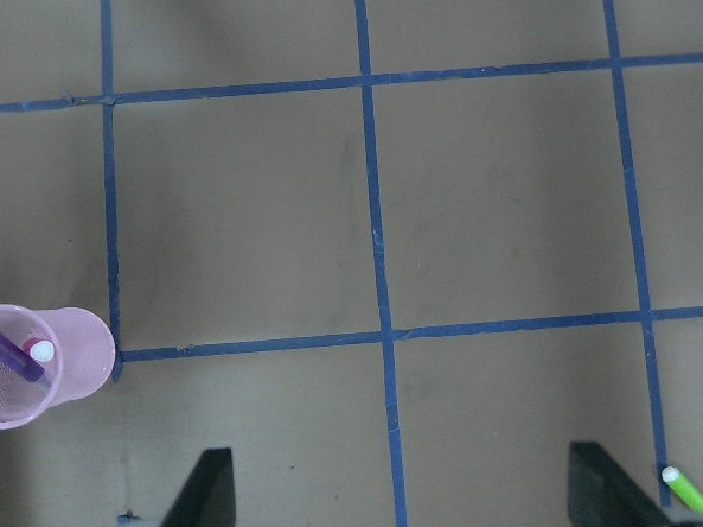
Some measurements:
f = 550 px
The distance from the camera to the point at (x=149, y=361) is 50.3 cm.
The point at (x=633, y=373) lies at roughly 49.7 cm from the camera.
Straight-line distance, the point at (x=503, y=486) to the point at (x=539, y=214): 24.7 cm.
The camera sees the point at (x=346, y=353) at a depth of 50.1 cm.
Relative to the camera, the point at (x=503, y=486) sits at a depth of 49.2 cm.
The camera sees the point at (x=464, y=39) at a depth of 52.0 cm.
